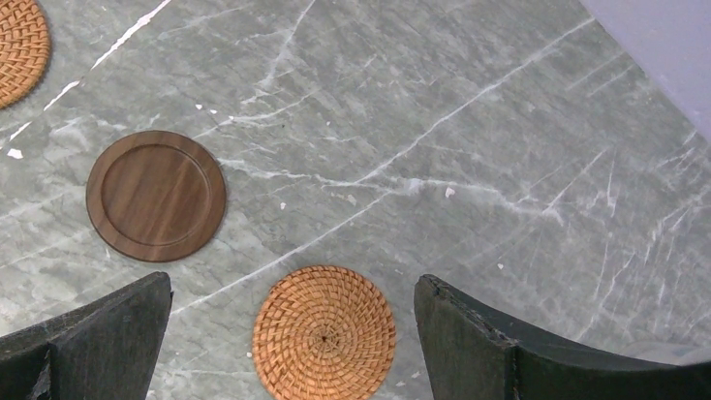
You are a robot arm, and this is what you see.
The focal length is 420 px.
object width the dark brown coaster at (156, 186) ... 0.088 meters
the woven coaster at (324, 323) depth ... 0.303 meters
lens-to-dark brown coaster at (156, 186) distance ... 0.283 meters
